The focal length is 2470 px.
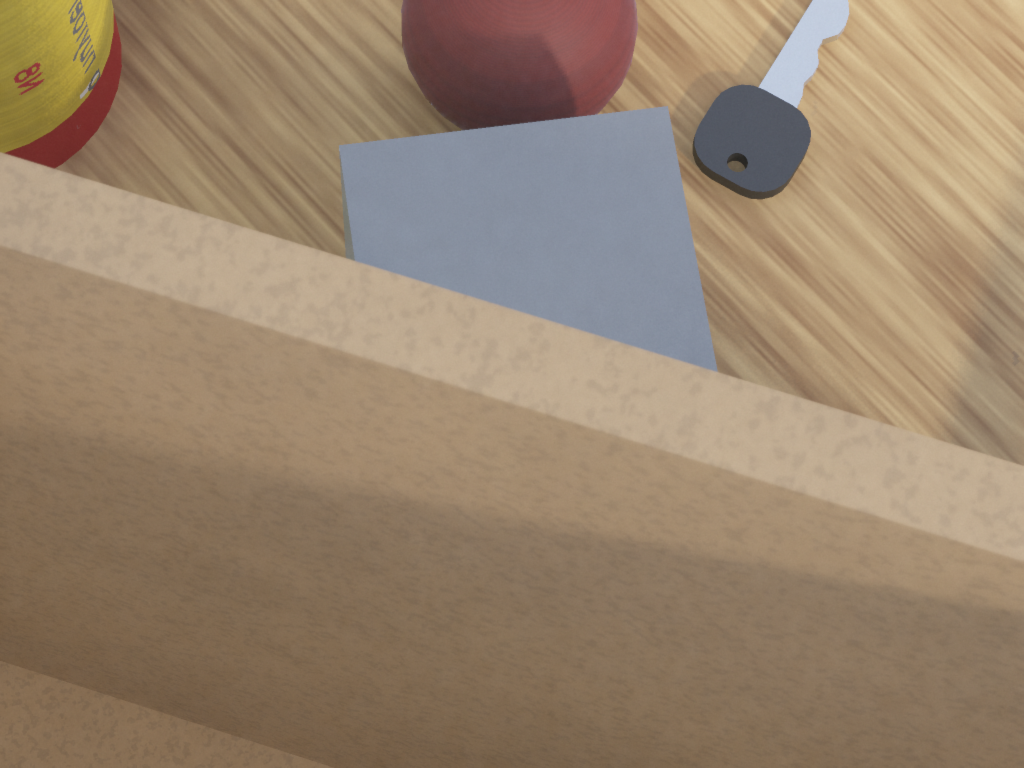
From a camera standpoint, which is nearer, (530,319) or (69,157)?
(530,319)

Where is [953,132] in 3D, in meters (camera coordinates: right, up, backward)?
(0.086, 0.049, -0.481)

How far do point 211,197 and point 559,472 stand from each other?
0.242 metres

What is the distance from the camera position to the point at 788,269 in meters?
0.470

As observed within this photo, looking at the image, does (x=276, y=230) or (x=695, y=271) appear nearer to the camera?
(x=695, y=271)

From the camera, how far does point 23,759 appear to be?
43.0cm

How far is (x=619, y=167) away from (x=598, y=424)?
0.193m

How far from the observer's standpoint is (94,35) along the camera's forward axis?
17.66 inches

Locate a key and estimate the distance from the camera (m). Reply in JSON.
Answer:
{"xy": [768, 113], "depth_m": 0.477}

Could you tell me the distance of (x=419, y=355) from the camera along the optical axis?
0.745ft

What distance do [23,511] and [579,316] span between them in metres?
0.113

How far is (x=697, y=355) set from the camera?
403 millimetres

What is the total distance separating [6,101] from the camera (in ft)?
1.437

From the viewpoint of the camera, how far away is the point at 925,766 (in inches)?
11.92

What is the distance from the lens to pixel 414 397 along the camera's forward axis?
23.3 centimetres

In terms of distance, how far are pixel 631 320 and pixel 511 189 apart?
0.030 m

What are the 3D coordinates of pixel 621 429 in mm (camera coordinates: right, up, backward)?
(10, -4, -225)

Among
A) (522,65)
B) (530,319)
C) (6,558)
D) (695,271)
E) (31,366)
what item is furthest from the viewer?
(522,65)
